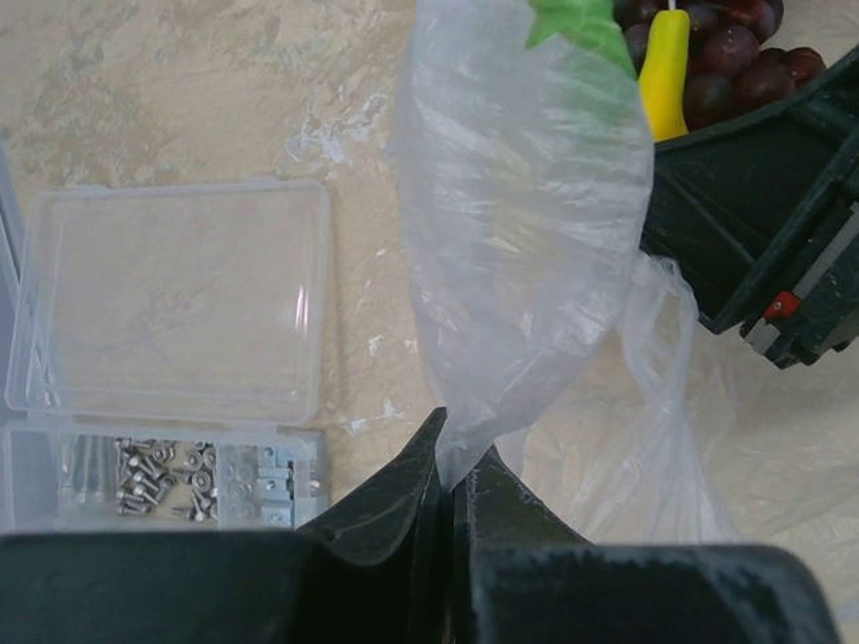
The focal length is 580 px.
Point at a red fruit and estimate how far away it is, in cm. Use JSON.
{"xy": [730, 46], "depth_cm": 21.9}
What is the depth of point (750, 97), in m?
0.216
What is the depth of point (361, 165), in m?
0.323
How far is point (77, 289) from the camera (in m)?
0.364
